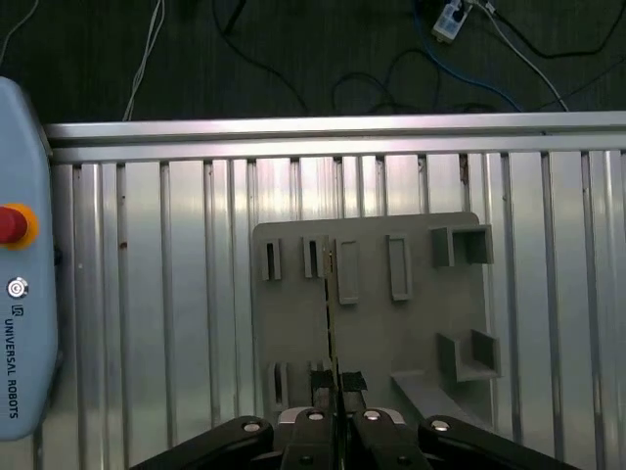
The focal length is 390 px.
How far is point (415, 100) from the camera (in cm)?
122.2
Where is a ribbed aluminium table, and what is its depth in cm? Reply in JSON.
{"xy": [148, 295], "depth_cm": 34.9}
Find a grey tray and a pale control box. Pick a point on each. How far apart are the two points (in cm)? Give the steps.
Grey tray: pixel (391, 334), depth ≈ 34.8 cm
Pale control box: pixel (24, 324), depth ≈ 30.6 cm
Offset across the image ≈ 30.1 cm
Depth offset = 34.8 − 30.6 = 4.2 cm
Total distance = √(offset across the image² + depth offset²) = √(30.1² + 4.2²) = 30.4 cm
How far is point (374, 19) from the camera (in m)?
1.224
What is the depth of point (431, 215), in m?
0.354
